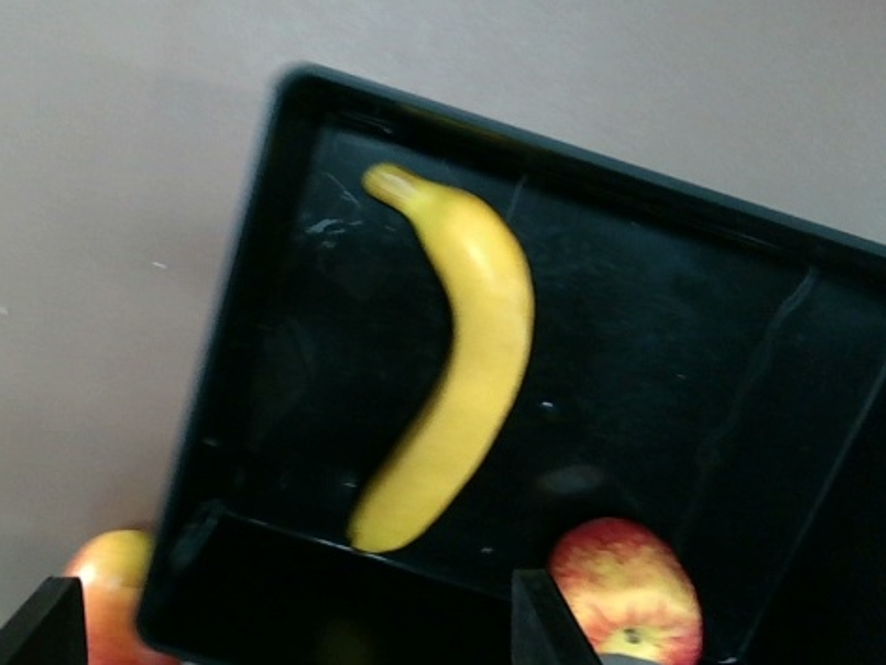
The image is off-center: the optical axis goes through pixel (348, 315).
I need the 3D location of the apple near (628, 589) in the camera's coordinate frame (x right, y down, z forward). What is it in millimetres?
=> (125, 122, 322)
Express the banana's location in a fingertip-centered frame whose axes match the camera (x right, y down, z forward). Units: millimetres.
=> (65, -90, 152)
